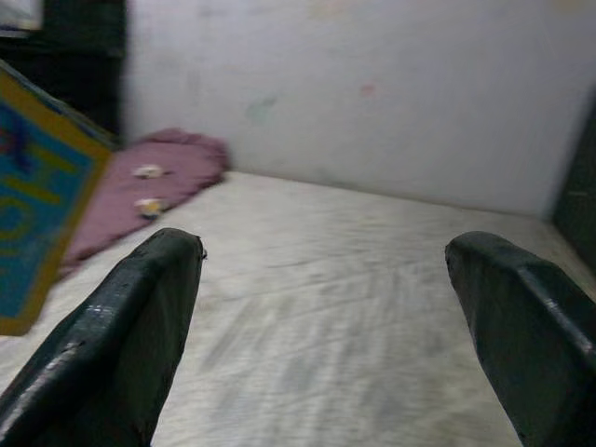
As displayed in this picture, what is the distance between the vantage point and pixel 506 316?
0.253 feet

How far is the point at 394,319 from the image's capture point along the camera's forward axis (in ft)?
2.651

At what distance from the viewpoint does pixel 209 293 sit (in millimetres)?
852

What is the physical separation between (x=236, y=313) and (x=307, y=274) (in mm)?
222

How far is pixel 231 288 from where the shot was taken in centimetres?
87.5

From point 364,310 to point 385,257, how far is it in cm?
25.1

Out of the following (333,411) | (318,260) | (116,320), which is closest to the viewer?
(116,320)

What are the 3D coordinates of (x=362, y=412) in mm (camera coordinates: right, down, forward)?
(104, 300, 598)

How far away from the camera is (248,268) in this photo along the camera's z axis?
95.2 cm

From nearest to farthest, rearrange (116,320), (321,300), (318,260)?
(116,320)
(321,300)
(318,260)

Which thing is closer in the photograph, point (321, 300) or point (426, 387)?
point (426, 387)

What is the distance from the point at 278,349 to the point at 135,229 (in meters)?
0.625

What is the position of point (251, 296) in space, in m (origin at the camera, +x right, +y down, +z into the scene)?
(-0.100, 0.169, 0.850)

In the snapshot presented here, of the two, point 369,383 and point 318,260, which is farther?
point 318,260

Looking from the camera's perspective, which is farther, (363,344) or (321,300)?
(321,300)

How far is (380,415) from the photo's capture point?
1.953 ft

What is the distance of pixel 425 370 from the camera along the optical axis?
2.254ft

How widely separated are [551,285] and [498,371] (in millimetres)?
24

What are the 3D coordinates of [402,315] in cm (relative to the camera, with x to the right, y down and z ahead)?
(22.9, 20.4, 82.3)

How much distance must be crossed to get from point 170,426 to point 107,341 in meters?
0.593

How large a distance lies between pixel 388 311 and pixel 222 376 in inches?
15.00

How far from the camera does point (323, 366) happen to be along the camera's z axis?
67.7cm

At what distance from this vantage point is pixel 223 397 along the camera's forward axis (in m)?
0.607
